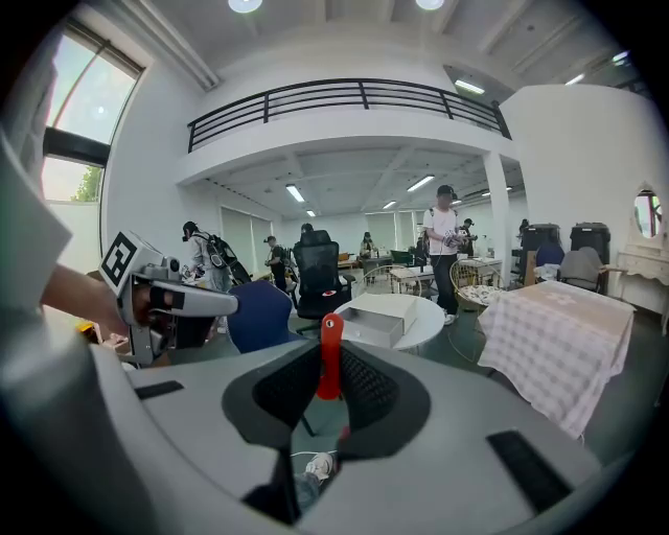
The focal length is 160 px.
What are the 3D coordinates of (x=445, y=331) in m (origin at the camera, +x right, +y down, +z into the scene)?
(1.231, 0.731, 1.432)

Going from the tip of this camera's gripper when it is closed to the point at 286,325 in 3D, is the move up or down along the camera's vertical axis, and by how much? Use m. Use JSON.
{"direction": "down", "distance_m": 0.369}

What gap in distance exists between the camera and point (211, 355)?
4.596 ft

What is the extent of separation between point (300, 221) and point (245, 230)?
77.51 inches

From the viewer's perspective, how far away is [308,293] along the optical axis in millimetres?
1746

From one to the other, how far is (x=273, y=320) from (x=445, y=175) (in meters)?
5.047

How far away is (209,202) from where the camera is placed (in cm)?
271.3

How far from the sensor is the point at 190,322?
143 mm

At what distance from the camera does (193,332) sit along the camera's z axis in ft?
0.488

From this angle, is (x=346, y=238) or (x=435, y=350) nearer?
(x=435, y=350)

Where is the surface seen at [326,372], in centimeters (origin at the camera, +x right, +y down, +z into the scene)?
(-0.5, 7.7, 10.0)

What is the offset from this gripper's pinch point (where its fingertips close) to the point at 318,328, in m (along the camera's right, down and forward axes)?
(-0.157, 0.653, 1.564)

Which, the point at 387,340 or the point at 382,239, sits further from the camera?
the point at 382,239

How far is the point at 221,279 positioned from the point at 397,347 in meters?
2.090

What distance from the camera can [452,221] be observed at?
1492 mm

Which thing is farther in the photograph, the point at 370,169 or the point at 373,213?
the point at 373,213

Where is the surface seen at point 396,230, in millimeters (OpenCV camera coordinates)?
(2374, -1296, 5575)

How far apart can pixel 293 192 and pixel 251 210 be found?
6.396 feet

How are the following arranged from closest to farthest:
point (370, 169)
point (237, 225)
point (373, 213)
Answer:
point (370, 169), point (237, 225), point (373, 213)

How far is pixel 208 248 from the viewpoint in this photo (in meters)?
1.665

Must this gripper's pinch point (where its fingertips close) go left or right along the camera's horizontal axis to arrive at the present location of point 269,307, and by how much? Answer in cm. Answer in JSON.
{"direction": "left", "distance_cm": 39.9}

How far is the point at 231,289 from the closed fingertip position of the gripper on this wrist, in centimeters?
89.6

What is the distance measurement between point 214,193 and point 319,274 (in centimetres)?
317.1

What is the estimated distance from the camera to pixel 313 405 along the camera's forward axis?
3.075ft

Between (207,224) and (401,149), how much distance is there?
4051mm

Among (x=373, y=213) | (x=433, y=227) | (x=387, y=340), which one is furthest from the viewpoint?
(x=373, y=213)

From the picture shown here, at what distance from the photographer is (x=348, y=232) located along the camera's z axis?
18.574ft
